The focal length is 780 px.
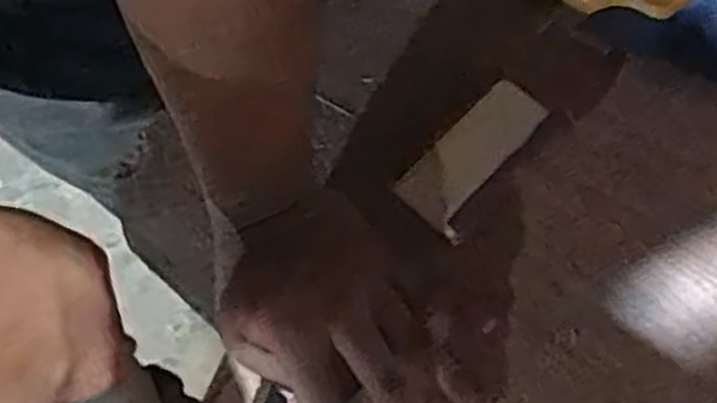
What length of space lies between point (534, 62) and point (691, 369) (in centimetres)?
21.1

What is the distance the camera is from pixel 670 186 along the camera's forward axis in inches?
17.57

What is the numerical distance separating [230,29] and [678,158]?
278 millimetres

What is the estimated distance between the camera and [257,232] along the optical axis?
1.429 ft

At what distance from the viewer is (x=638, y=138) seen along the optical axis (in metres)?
0.46

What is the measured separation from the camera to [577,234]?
1.484ft

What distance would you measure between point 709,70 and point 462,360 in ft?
0.76

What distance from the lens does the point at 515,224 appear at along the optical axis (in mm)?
465

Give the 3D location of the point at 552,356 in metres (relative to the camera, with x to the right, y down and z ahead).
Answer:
(0.110, 0.087, 0.435)

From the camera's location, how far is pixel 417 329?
44.4 centimetres

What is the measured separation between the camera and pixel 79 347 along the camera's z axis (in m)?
0.33

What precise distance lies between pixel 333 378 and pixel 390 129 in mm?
186

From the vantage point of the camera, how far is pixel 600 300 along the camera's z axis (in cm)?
43.7

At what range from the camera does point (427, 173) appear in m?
0.47

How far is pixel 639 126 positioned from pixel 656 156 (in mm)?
22

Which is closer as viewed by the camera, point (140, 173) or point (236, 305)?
point (236, 305)

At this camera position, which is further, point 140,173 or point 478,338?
point 140,173

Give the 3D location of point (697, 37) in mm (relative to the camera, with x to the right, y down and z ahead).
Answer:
(213, -102, 450)

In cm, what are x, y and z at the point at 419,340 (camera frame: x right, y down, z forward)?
(3.7, 7.5, 44.2)

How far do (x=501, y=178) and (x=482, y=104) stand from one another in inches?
1.85
